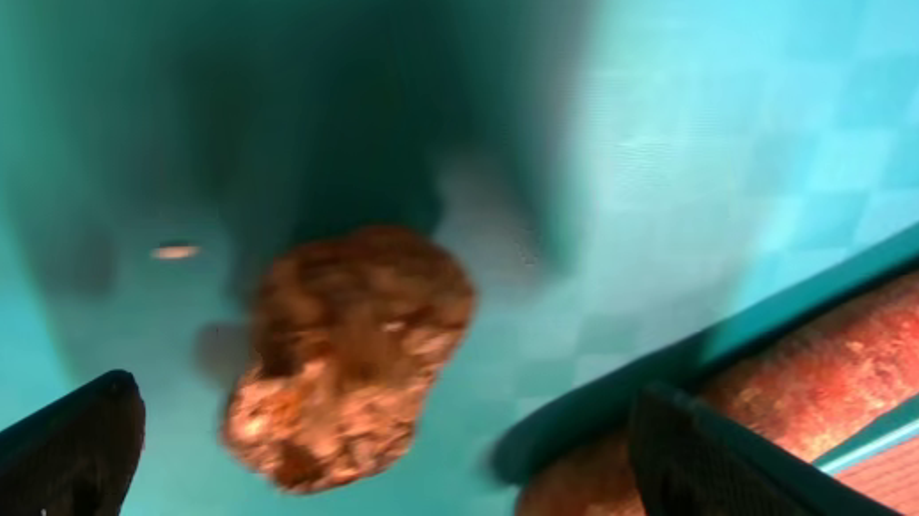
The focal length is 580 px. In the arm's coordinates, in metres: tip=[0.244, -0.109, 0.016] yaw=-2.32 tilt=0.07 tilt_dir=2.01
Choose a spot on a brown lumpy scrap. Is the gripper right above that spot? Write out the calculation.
Brown lumpy scrap: pixel (364, 302)
Going straight down, the gripper lands at: (383, 397)
Offset right in the image ≈ -0.004 m
Offset up in the image ≈ 0.016 m
Image right, in the arm's axes = (cos(yaw), sin(yaw)) = (cos(-2.32), sin(-2.32)) = (-0.681, -0.732)
Image up, in the arm's axes = (-sin(yaw), cos(yaw)) = (0.732, -0.681)
Move = offset right · image right + offset up · image up = -0.004 · (-0.681, -0.732) + 0.016 · (0.732, -0.681) = (0.014, -0.008) m
New position = tip + move = (0.244, -0.109) + (0.014, -0.008) = (0.258, -0.117) m
Length of the move = √(0.014² + (-0.008)²) = 0.016 m
Lined up (within 0.02 m)? 0.016 < 0.02, so yes
